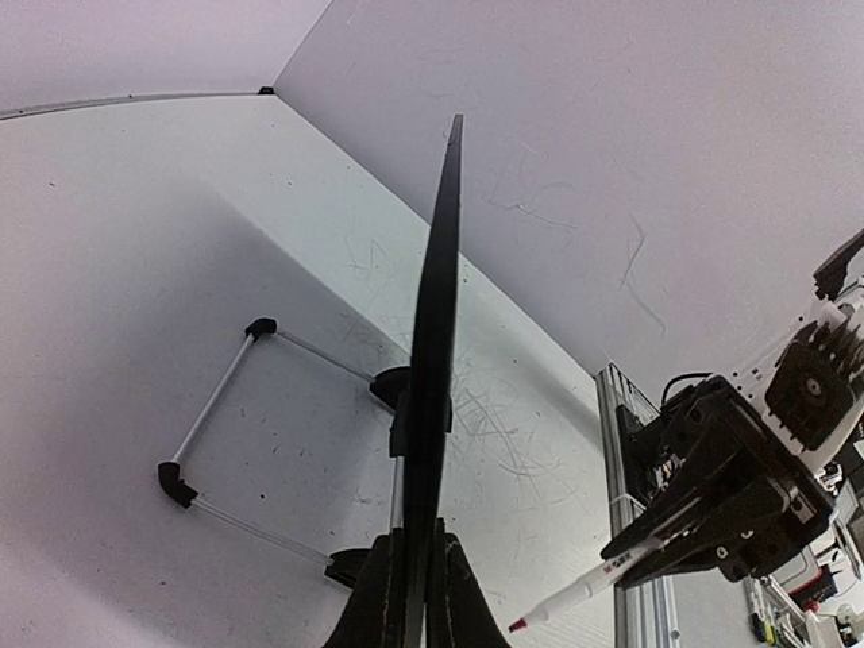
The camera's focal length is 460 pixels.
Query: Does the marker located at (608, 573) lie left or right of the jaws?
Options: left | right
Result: right
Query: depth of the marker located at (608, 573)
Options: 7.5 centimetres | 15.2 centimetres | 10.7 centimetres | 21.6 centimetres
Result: 15.2 centimetres
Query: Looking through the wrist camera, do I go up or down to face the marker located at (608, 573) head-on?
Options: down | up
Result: down
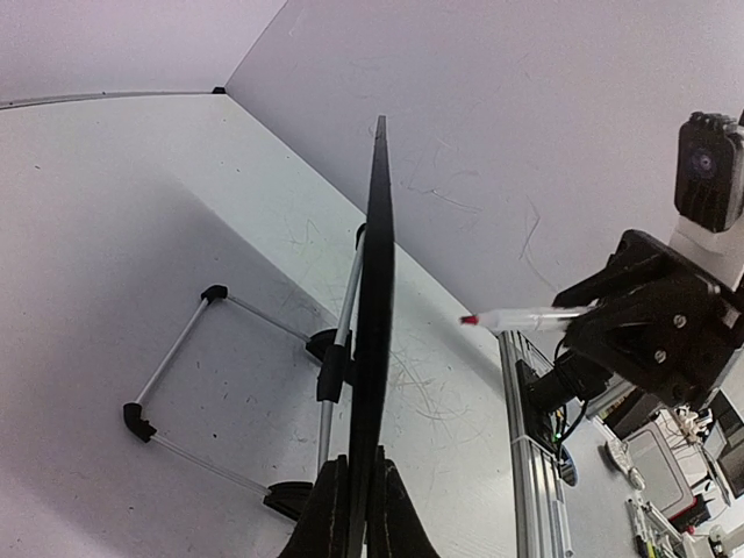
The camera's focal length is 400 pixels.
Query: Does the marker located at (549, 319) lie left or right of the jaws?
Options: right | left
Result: right
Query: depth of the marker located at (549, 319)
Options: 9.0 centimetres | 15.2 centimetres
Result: 15.2 centimetres
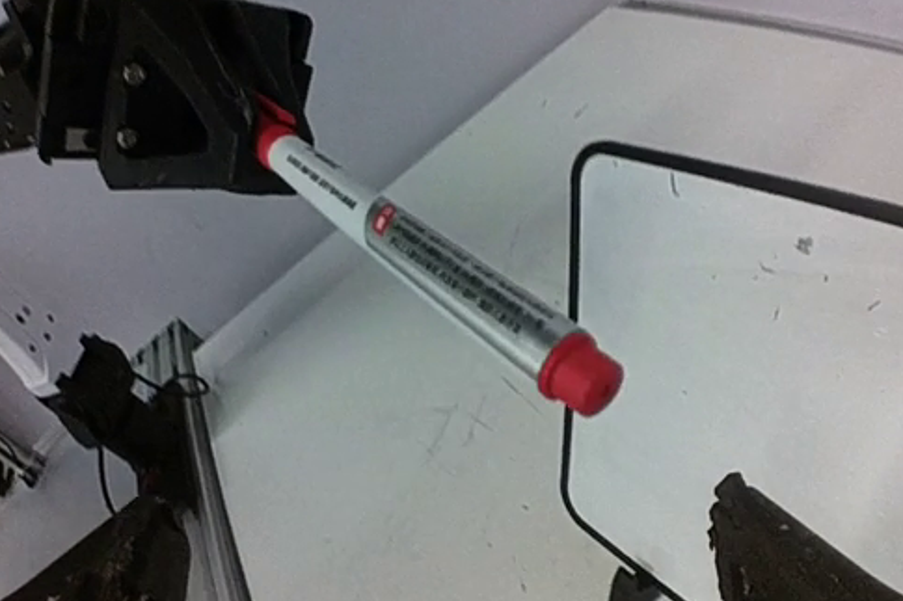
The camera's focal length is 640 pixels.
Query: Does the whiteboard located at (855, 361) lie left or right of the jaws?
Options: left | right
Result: right
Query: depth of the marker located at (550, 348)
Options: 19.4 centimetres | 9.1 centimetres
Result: 9.1 centimetres
